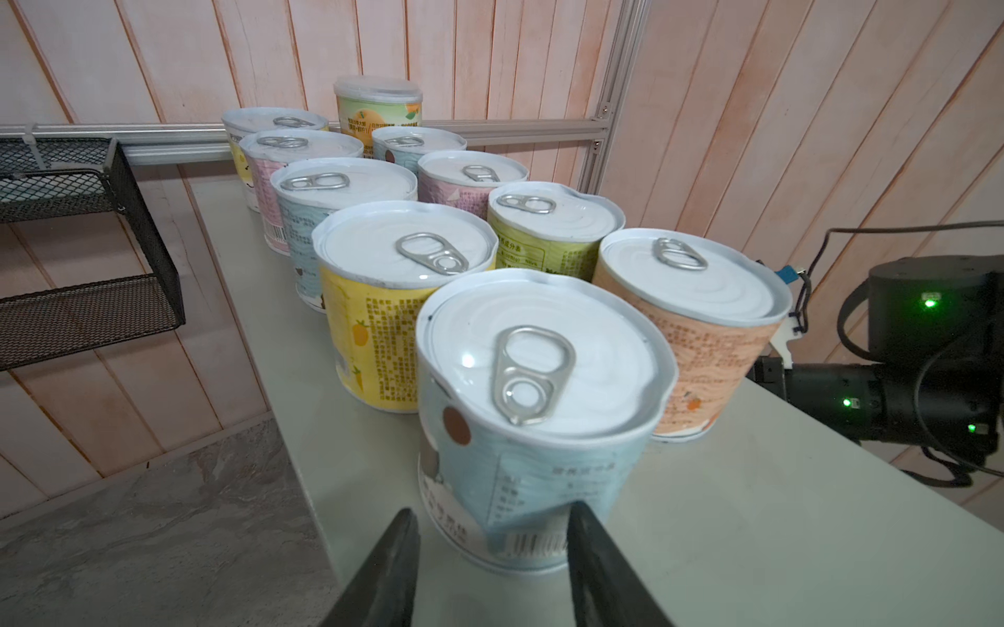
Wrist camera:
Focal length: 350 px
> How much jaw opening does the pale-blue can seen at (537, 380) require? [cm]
5.9
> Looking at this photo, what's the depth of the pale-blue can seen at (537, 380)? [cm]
8.9
